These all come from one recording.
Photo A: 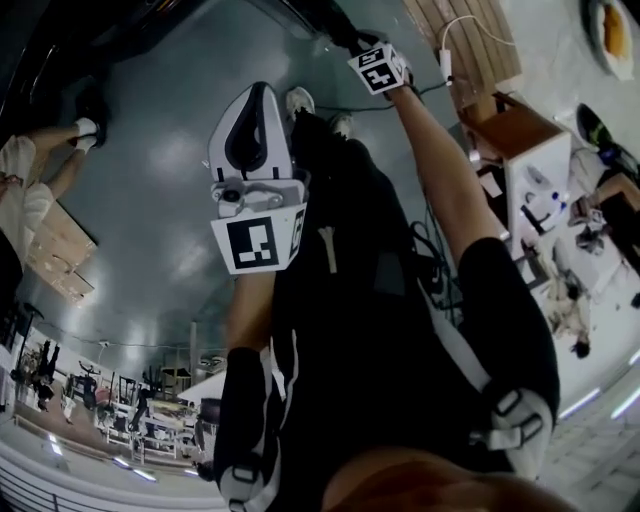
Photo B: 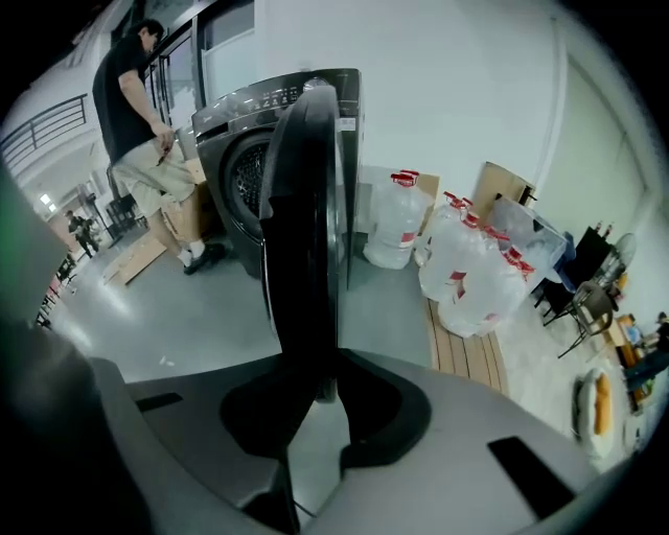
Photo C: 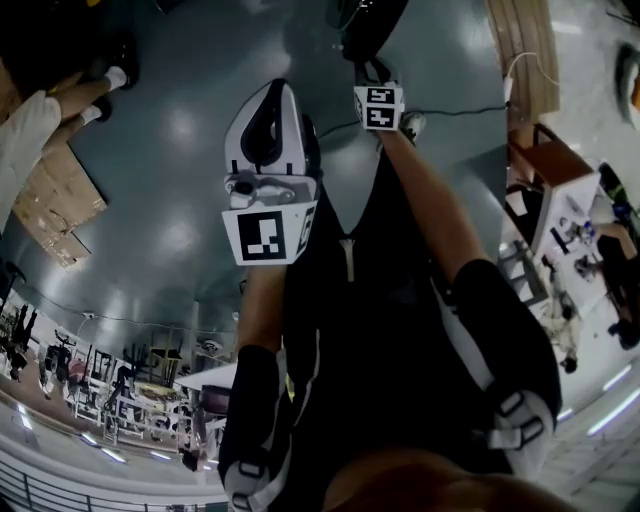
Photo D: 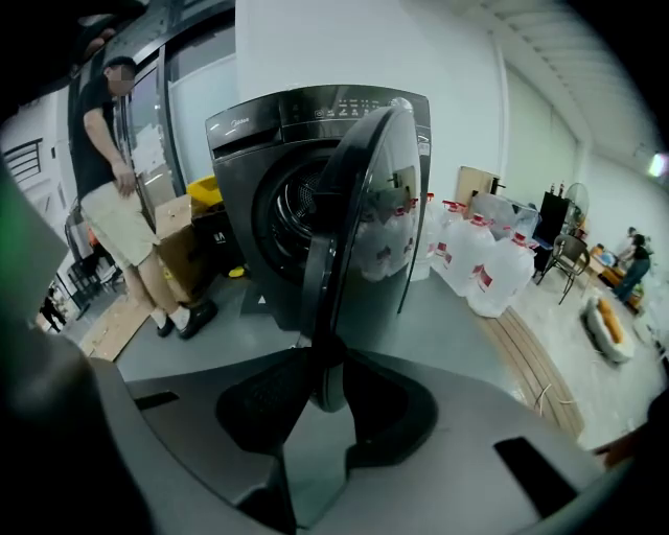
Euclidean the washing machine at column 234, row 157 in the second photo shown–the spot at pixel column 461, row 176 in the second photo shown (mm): 1318
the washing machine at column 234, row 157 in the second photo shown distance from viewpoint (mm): 394
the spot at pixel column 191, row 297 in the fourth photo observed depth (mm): 821
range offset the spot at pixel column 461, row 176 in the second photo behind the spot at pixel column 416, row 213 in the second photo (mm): 153
